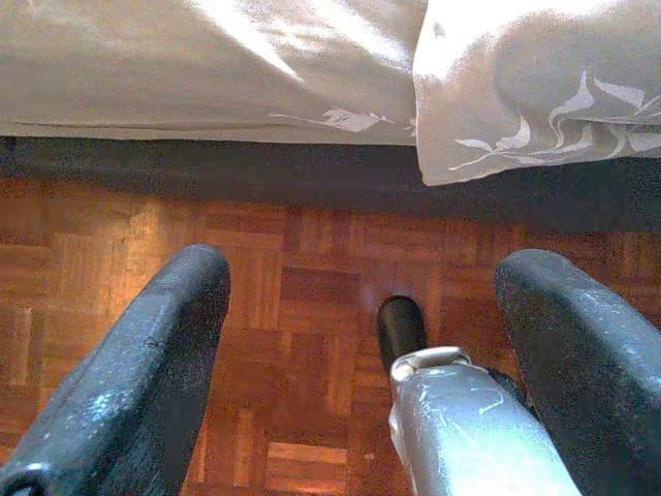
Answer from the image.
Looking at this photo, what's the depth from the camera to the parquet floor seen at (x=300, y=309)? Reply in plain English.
672 millimetres.

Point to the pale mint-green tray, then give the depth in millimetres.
I'd need a view that shows the pale mint-green tray, and this one doesn't.

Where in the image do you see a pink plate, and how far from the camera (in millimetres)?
I can't tell, because I don't see any pink plate.

